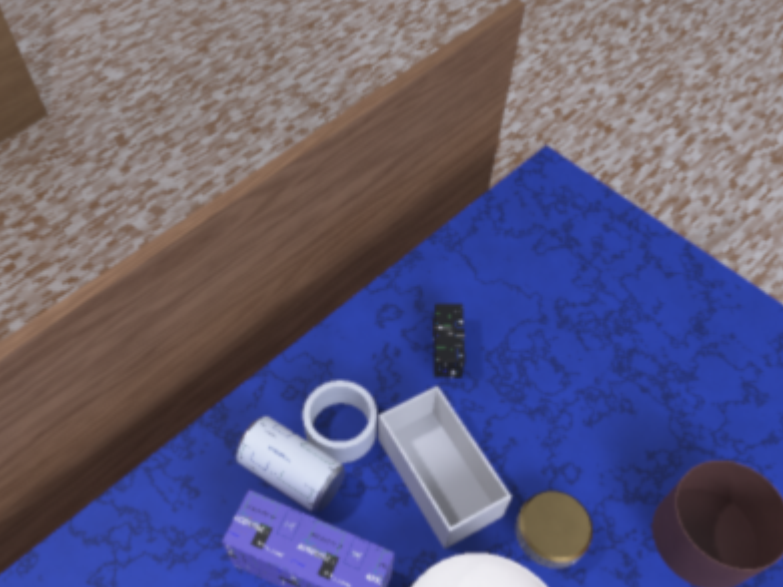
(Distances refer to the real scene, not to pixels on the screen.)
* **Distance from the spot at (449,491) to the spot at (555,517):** 13 centimeters
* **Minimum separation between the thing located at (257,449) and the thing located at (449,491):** 6 centimeters
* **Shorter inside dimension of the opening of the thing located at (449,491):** 8 centimeters
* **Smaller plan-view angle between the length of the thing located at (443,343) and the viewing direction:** 2°
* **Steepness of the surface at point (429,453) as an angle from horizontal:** 0°
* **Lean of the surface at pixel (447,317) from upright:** 89°
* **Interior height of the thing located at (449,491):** 7 centimeters
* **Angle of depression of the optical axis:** 56°
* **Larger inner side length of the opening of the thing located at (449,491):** 15 centimeters
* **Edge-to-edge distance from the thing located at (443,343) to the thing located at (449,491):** 5 centimeters
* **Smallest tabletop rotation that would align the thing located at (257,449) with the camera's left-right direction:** 33°
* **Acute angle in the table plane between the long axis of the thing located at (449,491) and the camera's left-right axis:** 60°
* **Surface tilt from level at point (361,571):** 0°
